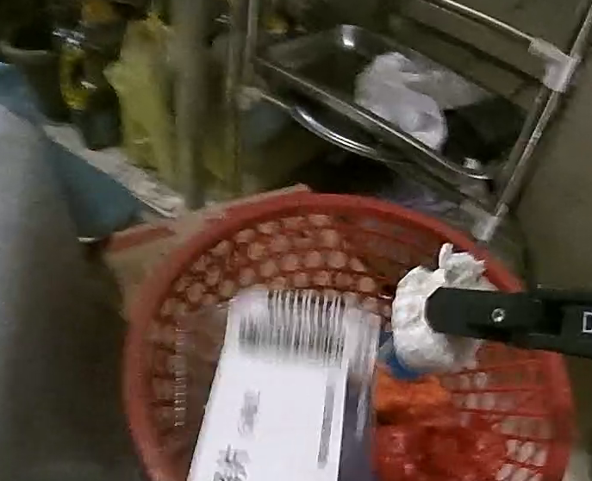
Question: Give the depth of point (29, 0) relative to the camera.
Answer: 106.1 cm

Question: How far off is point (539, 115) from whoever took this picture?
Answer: 42.2 cm

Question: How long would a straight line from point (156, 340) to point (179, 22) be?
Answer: 41.5 cm

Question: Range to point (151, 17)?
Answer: 70.4 cm

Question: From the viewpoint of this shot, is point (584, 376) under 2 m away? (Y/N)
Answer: Y

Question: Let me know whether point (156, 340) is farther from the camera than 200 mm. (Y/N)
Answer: Y

